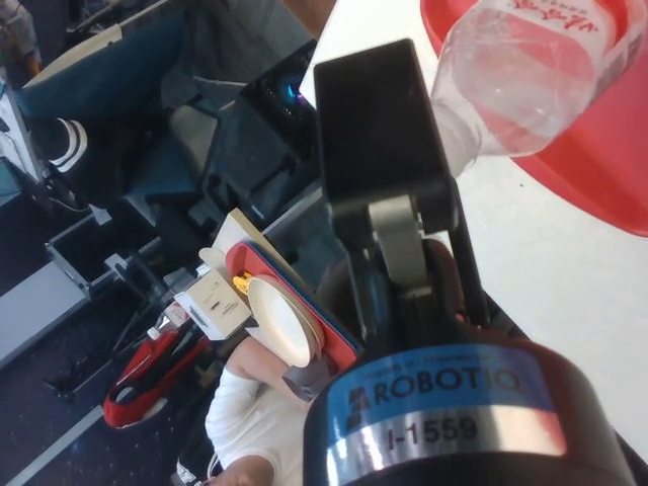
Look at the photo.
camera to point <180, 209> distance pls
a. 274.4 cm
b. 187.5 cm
a.
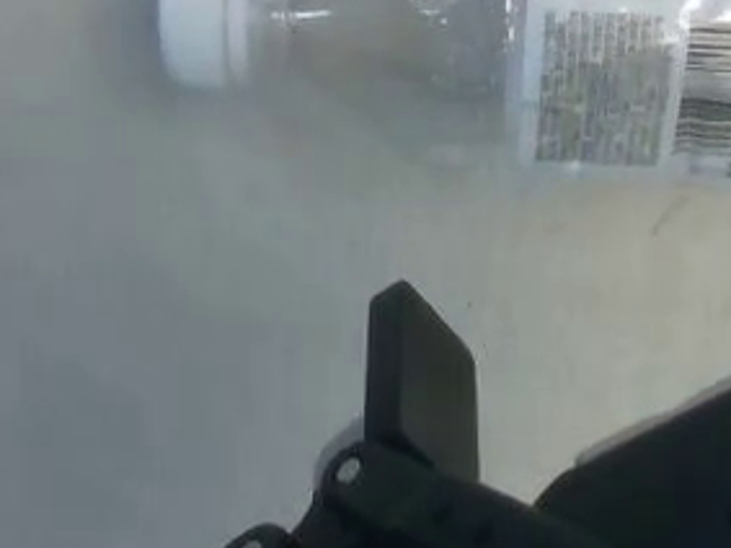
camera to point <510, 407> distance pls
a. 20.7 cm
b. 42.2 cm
b.
